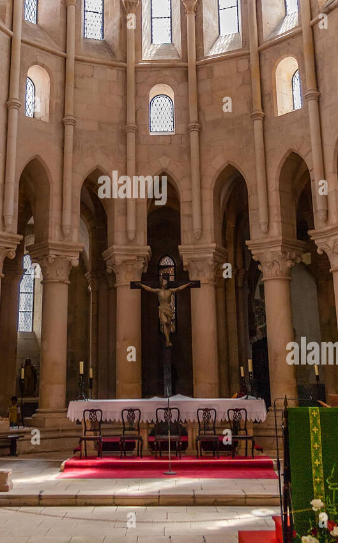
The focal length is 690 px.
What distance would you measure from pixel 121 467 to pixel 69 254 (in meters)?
6.18

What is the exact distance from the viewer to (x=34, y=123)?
17238mm

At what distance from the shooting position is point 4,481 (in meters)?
10.2

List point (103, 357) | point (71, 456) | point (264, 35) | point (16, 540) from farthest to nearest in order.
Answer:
point (103, 357), point (264, 35), point (71, 456), point (16, 540)

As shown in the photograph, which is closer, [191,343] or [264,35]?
[264,35]

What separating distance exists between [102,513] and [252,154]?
1115cm

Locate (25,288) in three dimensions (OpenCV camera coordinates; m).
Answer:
(-5.51, 0.63, 26.17)

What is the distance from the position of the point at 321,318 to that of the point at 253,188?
5.10 meters

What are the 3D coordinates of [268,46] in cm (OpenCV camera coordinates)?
(262, -593, 1787)

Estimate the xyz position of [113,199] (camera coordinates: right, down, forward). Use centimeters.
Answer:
(-150, -195, 1833)

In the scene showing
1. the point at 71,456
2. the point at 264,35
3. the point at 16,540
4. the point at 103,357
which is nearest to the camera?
the point at 16,540

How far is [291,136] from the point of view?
1720 cm

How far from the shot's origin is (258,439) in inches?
660

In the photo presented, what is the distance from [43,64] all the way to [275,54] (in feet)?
20.0

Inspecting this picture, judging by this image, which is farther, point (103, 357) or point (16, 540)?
point (103, 357)

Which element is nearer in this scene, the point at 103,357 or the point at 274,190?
the point at 274,190

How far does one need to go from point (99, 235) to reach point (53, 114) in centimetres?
576

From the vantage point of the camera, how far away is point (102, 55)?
18887 mm

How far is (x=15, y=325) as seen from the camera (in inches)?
756

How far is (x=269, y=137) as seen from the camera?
17.7 meters

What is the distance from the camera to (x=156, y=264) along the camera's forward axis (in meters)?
23.6

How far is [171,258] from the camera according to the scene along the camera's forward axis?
23.6 m

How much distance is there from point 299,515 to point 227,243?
653 inches
